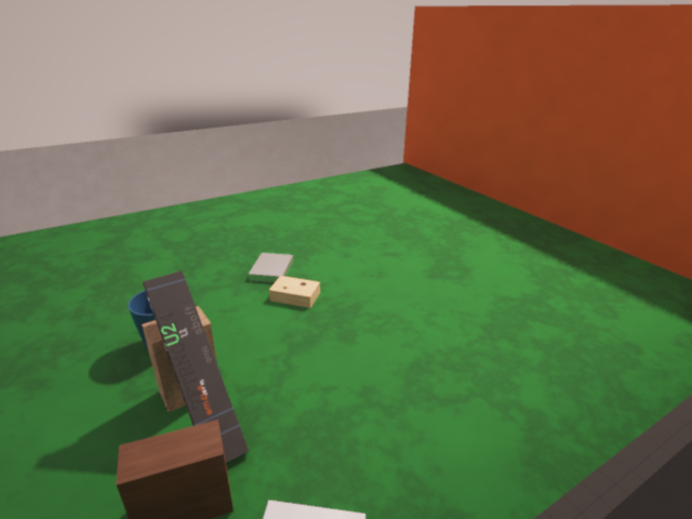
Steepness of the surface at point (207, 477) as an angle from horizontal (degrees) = 90
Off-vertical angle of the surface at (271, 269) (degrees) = 89
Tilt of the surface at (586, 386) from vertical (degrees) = 90
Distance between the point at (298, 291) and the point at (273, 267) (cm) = 10.4
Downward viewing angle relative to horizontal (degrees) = 29
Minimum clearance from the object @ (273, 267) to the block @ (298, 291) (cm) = 1.0
